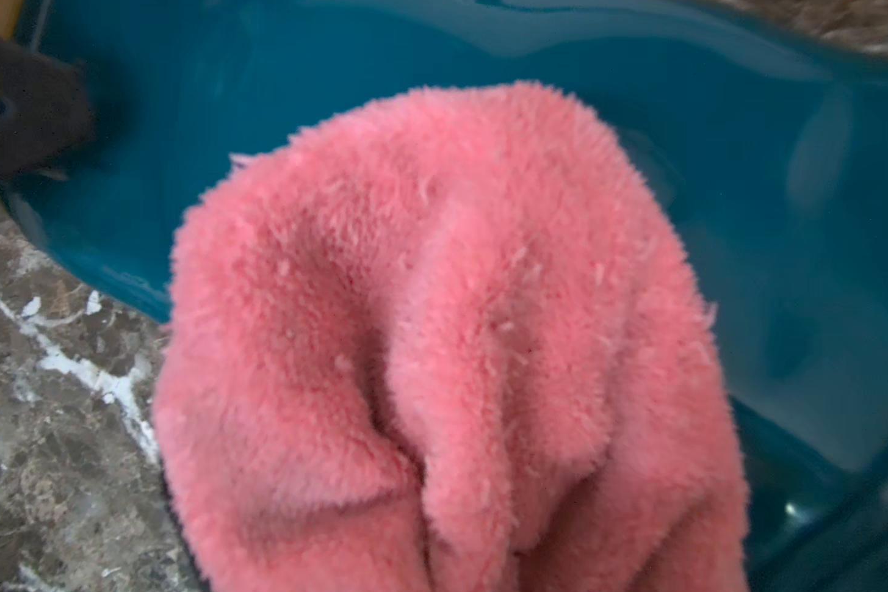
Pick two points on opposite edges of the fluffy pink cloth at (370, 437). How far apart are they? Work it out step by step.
Physical size ≈ 10.7 cm
Edge pixels: (167, 478), (719, 369)
Size in the image = √((719 − 167)² + (478 − 369)²) = 563 px
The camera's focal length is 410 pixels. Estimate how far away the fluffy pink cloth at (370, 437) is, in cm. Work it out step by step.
Depth = focal length × physical size / size in the image = 410 × 10.7 / 563 = 7.8 cm
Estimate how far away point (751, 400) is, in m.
0.10
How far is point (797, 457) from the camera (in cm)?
9.8
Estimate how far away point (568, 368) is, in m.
0.08
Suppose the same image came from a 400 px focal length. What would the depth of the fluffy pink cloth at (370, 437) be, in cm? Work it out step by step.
Depth = focal length × physical size / size in the image = 400 × 10.7 / 563 = 7.6 cm
